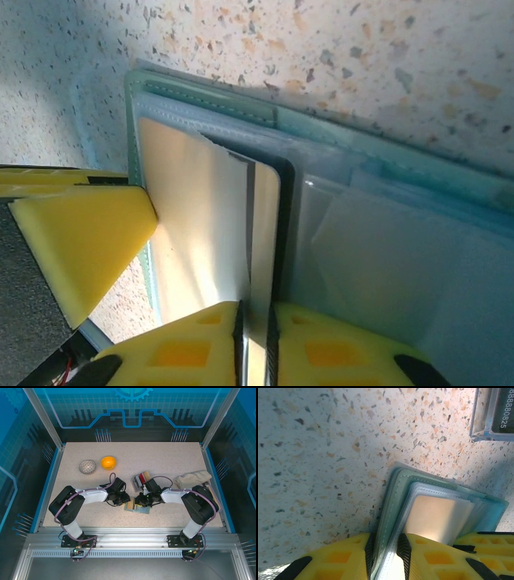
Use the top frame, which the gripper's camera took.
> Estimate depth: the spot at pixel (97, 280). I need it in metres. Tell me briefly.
The spot at pixel (97, 280) lies at roughly 0.092 m from the camera.
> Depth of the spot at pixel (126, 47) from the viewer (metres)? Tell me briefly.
The camera is separated from the spot at pixel (126, 47) by 0.108 m.
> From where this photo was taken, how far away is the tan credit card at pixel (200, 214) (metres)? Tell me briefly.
The z-distance from the camera to the tan credit card at pixel (200, 214) is 0.097 m.
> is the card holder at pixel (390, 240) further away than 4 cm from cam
Yes
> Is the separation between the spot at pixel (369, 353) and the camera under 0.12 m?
Yes
